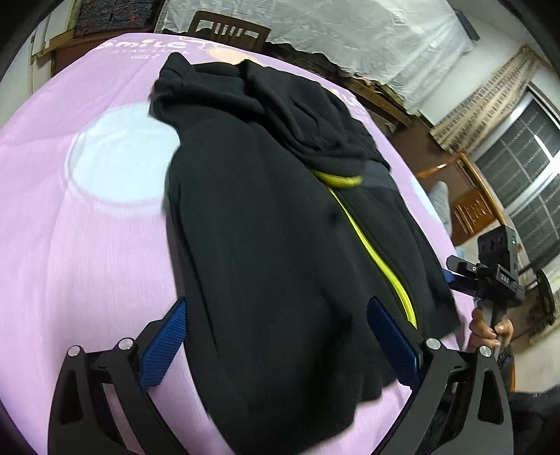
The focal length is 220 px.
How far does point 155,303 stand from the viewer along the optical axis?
0.106 meters

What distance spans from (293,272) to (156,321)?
91 mm

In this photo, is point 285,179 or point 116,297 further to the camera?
point 285,179

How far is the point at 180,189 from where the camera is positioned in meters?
0.139

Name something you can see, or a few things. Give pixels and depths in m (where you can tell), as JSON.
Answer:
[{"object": "black hoodie", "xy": [266, 224], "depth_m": 0.157}, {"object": "pink sheet", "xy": [88, 245]}]

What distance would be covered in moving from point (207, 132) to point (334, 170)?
0.138 metres

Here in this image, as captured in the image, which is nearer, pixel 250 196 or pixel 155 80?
pixel 250 196

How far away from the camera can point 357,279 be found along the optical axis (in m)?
0.146

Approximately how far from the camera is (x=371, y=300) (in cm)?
10.5

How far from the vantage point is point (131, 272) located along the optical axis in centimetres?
10.6

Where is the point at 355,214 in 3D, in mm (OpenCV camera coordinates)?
(79, -24, 220)

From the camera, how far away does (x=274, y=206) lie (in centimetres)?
17.0

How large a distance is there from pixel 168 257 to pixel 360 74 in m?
1.524

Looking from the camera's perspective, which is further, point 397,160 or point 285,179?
point 397,160

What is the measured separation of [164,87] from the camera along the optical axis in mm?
170

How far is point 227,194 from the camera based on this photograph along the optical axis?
157mm

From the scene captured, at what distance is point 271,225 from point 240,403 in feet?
0.396

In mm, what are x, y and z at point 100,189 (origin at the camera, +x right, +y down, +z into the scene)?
(-136, -36, 116)
